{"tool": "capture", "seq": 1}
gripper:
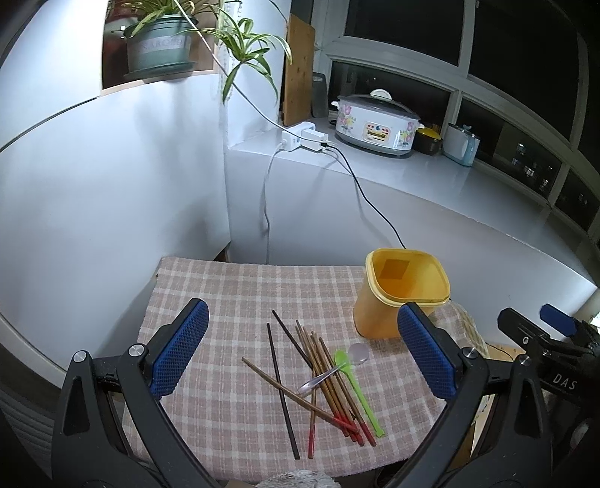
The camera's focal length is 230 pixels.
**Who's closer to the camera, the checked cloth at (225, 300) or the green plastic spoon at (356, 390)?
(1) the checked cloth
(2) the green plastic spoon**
2

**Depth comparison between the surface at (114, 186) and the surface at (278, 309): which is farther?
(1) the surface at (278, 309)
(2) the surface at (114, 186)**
1

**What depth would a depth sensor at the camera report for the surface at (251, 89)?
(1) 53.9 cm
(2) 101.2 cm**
1

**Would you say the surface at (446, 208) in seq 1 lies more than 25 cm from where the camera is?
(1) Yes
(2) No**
1

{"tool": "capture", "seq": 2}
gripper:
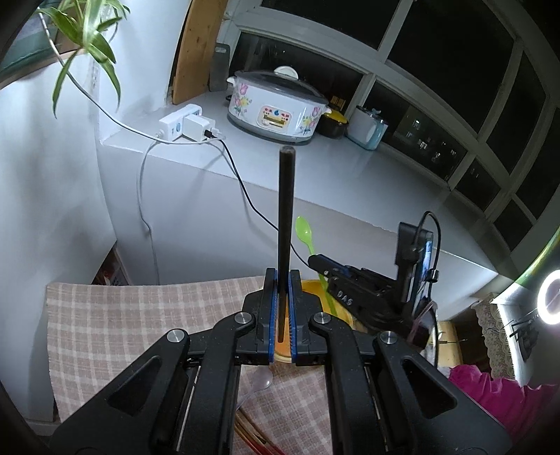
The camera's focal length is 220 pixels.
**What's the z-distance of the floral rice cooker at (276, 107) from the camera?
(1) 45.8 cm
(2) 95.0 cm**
1

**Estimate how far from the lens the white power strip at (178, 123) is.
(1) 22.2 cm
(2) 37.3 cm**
2

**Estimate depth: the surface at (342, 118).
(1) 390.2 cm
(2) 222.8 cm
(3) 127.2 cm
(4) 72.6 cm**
4

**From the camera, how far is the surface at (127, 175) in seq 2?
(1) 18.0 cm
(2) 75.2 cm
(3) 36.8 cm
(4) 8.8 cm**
3

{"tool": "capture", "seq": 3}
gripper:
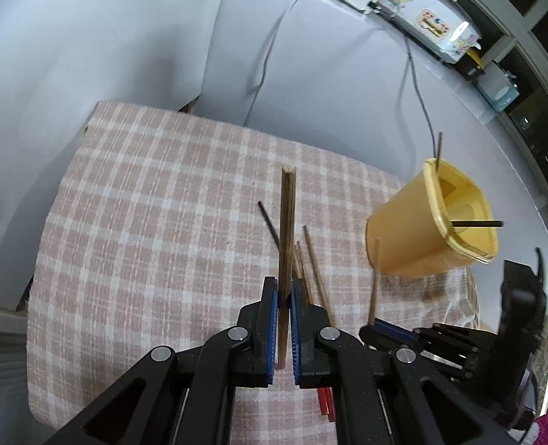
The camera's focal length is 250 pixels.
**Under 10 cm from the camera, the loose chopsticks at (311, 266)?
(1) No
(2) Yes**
1

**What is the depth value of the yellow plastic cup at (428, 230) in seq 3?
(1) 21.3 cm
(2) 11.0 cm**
1

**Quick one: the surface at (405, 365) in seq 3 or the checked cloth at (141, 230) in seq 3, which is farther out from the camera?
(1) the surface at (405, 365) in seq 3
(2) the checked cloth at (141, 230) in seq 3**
2

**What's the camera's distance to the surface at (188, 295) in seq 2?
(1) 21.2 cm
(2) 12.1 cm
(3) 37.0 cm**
3

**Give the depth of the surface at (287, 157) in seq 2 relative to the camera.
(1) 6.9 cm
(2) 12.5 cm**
1

